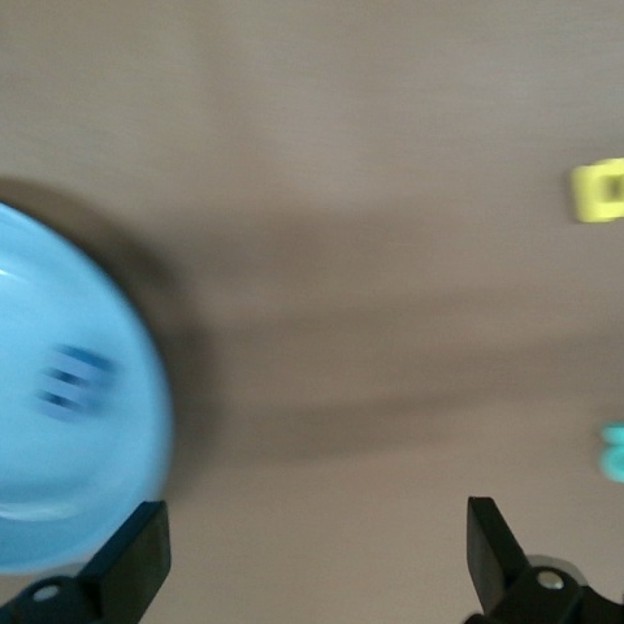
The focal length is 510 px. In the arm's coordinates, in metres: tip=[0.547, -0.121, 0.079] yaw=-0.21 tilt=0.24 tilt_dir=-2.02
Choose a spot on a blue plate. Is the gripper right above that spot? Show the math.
Blue plate: at (52, 419)
Spot straight below the gripper: (341, 387)
Error right in the picture: about -0.147 m
Error up in the picture: about -0.016 m
Picture right, in the arm's axes = (cos(yaw), sin(yaw)) = (cos(-0.21), sin(-0.21)) = (0.978, -0.208)
Picture up, in the arm's axes = (-sin(yaw), cos(yaw)) = (0.208, 0.978)
Move = error right * picture right + error up * picture up = -0.147 * (0.978, -0.208) + (-0.016) * (0.208, 0.978) = (-0.147, 0.015) m
New position = tip + move = (0.547, -0.121) + (-0.147, 0.015) = (0.400, -0.106) m
Distance to move = sqrt((-0.147)^2 + 0.015^2) = 0.148 m
Lined up (within 0.02 m)? 0.148 >= 0.02, so no
